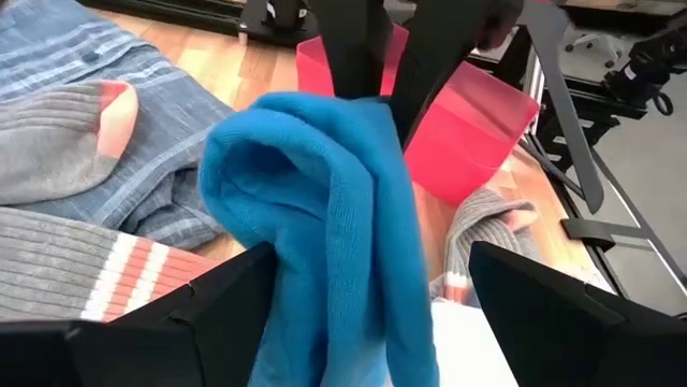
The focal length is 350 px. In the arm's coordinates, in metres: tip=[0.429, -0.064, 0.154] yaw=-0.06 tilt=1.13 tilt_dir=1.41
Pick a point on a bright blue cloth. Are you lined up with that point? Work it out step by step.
Bright blue cloth: pixel (306, 188)
Spot straight below the gripper: (377, 257)
Offset right in the image ≈ -0.025 m
Offset up in the image ≈ 0.010 m
Image right, in the arm's axes = (cos(yaw), sin(yaw)) = (cos(-0.06), sin(-0.06)) = (0.998, -0.060)
Image up, in the arm's axes = (-sin(yaw), cos(yaw)) = (0.060, 0.998)
Move = offset right × image right + offset up × image up = -0.025 × (0.998, -0.060) + 0.010 × (0.060, 0.998) = (-0.024, 0.011) m
Goal = tip + move = (0.429, -0.064) + (-0.024, 0.011) = (0.405, -0.053) m
Length of the move = √((-0.024)² + 0.011²) = 0.026 m
Lined up (within 0.02 m)? 0.026 ≥ 0.02, so no
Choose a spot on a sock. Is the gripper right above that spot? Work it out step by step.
Sock: pixel (84, 272)
Spot straight below the gripper: (377, 257)
Offset right in the image ≈ -0.149 m
Offset up in the image ≈ 0.052 m, after correcting for the viewing angle (in raw pixels, the point is below the landing spot)
Image right, in the arm's axes = (cos(yaw), sin(yaw)) = (cos(-0.06), sin(-0.06)) = (0.998, -0.060)
Image up, in the arm's axes = (-sin(yaw), cos(yaw)) = (0.060, 0.998)
Move = offset right × image right + offset up × image up = -0.149 × (0.998, -0.060) + 0.052 × (0.060, 0.998) = (-0.146, 0.061) m
Goal = tip + move = (0.429, -0.064) + (-0.146, 0.061) = (0.283, -0.003) m
Length of the move = √((-0.146)² + 0.061²) = 0.158 m
Lined up (within 0.02 m)? 0.158 ≥ 0.02, so no
